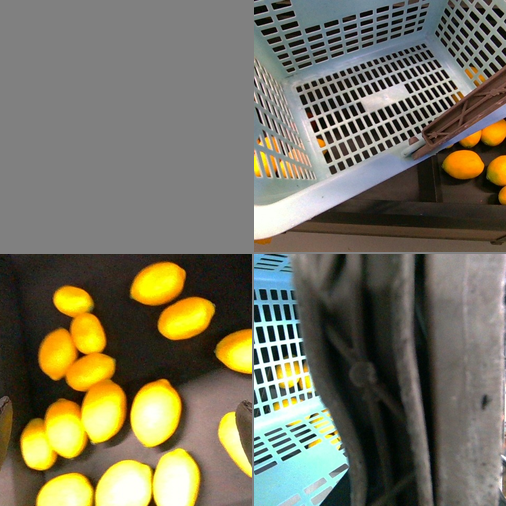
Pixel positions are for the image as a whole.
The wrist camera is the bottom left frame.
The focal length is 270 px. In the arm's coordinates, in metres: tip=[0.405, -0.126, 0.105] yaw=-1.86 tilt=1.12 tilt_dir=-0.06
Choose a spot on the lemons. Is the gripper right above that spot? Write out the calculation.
Lemons: at (155, 413)
Going straight down, the gripper lands at: (209, 481)
Gap right in the picture: about -0.048 m
Gap up in the picture: about 0.078 m
Picture right, in the arm's axes = (cos(yaw), sin(yaw)) = (cos(-1.86), sin(-1.86)) = (-0.285, -0.958)
Picture up, in the arm's axes = (-sin(yaw), cos(yaw)) = (0.958, -0.285)
Move = gap right * picture right + gap up * picture up = -0.048 * (-0.285, -0.958) + 0.078 * (0.958, -0.285) = (0.088, 0.024) m
New position = tip + move = (0.405, -0.126) + (0.088, 0.024) = (0.493, -0.102) m
Length of the move = sqrt(0.088^2 + 0.024^2) = 0.091 m
Lined up (within 0.02 m)? 0.091 >= 0.02, so no
